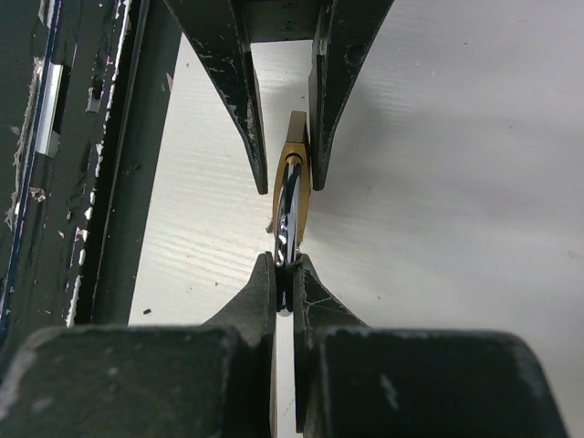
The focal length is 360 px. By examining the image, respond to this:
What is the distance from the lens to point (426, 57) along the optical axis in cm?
22.3

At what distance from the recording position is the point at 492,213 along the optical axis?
0.709ft

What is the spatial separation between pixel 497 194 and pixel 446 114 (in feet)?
0.19

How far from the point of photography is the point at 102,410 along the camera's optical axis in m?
0.03

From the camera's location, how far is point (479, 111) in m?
0.22

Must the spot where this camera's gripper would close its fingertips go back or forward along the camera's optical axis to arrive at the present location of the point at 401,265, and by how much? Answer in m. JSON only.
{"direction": "forward", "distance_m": 0.077}

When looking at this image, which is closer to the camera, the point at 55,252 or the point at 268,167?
the point at 268,167

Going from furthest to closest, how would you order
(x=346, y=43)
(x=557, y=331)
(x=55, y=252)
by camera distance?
(x=55, y=252) → (x=557, y=331) → (x=346, y=43)

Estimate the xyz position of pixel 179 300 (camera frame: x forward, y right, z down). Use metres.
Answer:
(0.256, -0.081, 0.058)

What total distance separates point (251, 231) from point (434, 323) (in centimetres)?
13.3

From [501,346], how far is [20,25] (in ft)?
1.21

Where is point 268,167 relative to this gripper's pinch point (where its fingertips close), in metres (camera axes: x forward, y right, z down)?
(0.093, -0.014, -0.053)

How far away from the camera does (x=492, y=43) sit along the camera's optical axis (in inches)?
8.48

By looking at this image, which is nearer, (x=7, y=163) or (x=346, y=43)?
(x=346, y=43)

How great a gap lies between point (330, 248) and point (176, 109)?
14.8 cm

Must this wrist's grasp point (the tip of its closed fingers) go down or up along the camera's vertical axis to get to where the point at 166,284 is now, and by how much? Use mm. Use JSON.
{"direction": "down", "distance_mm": 30}

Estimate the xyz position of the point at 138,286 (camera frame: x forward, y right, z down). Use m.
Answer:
(0.262, -0.114, 0.049)

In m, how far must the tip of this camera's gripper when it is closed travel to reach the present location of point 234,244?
0.10

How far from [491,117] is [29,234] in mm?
342

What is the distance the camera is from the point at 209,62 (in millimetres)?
130

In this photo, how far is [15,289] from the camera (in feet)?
0.92

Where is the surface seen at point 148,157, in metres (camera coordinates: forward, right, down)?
(0.279, -0.113, -0.049)

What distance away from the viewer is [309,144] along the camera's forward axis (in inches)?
7.05

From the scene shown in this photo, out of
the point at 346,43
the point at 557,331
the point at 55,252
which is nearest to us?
the point at 346,43

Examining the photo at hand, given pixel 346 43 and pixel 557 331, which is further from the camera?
pixel 557 331

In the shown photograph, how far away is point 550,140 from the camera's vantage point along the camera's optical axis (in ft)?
0.69

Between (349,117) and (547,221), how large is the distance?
13.6 cm
